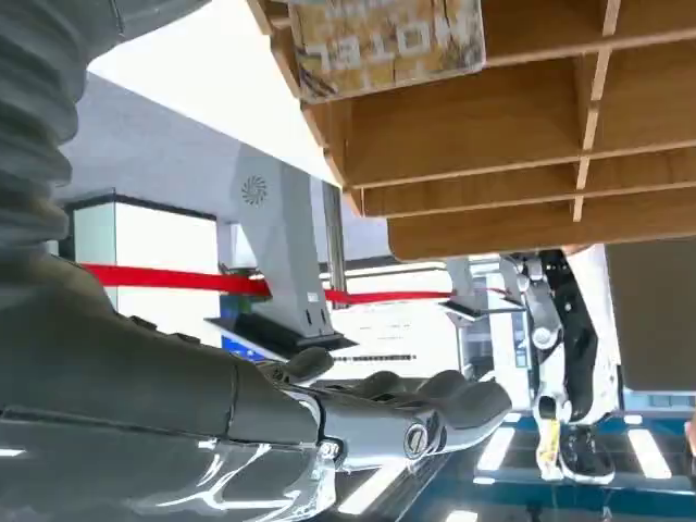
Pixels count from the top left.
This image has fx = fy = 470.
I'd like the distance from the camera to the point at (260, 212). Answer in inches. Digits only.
60.1
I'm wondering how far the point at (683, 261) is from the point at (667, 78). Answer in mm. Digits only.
152
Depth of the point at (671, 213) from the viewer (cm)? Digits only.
21.0
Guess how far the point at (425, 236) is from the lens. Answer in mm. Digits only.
248
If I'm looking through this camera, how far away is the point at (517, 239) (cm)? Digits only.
23.2
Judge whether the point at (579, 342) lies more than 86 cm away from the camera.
yes
